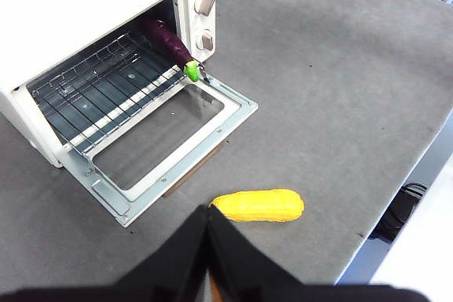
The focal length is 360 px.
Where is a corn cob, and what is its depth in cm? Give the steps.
Position in the image: (257, 205)
Edges: (256, 190), (256, 221)
Apparent size = 221 − 190 = 31 px
True size ≈ 4.3 cm
Distance from the camera = focal length × true size / apparent size = 360 × 4.3 / 31 = 49.9 cm
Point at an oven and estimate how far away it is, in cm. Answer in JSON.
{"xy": [67, 9], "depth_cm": 49.0}
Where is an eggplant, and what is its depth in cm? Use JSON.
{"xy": [170, 47], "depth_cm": 58.1}
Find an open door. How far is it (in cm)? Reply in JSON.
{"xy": [162, 145], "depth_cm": 60.9}
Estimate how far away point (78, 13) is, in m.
0.485
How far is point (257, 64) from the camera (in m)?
0.714
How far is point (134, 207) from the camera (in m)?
0.490
